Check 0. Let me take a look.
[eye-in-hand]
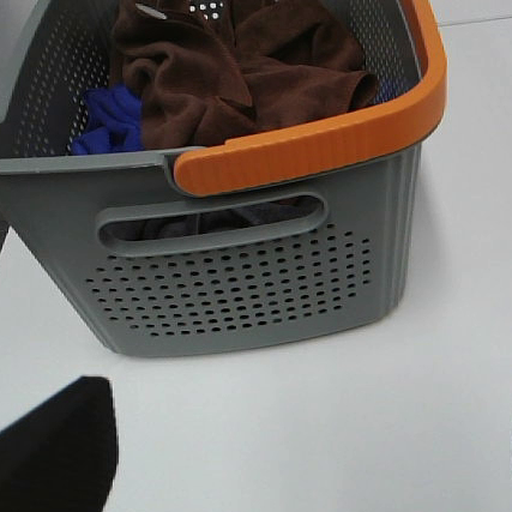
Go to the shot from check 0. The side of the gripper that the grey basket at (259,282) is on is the left.
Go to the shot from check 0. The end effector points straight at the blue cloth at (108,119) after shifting 160 mm left and 10 mm up.
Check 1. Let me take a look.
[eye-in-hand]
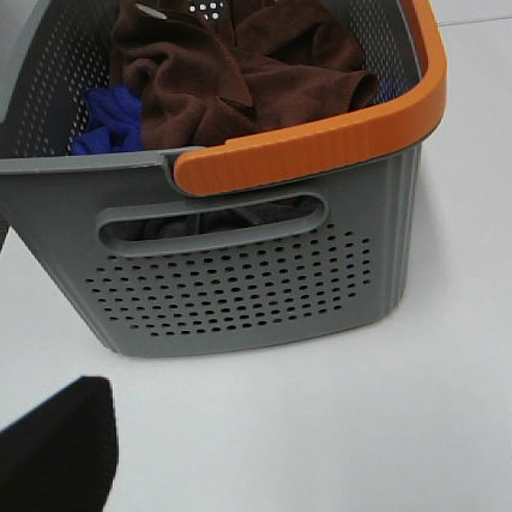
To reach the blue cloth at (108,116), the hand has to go left.
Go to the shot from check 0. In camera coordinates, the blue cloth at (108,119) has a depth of 476 mm.
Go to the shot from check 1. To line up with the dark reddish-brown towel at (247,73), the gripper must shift left.
